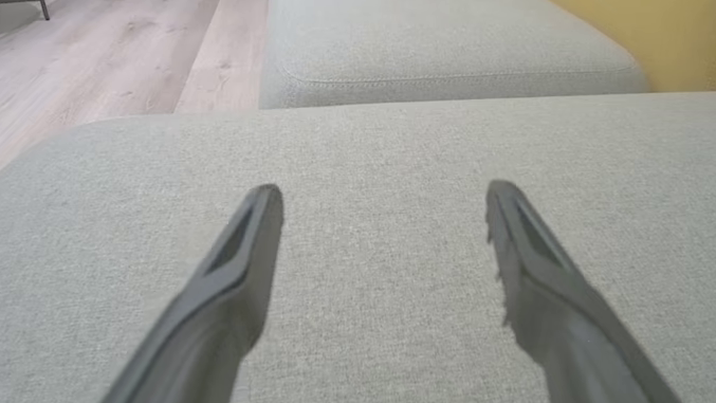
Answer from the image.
Estimate how far from the lens point (584, 120) is. 465 millimetres
is the camera less than 500 millimetres away from point (364, 295)
True or false? true
What's farther from the viewpoint: point (399, 362) or point (95, 258)? point (95, 258)
Say the depth of point (705, 350). 258 millimetres
Work out how far point (700, 358) is from the camera's viewpoint. 256 millimetres
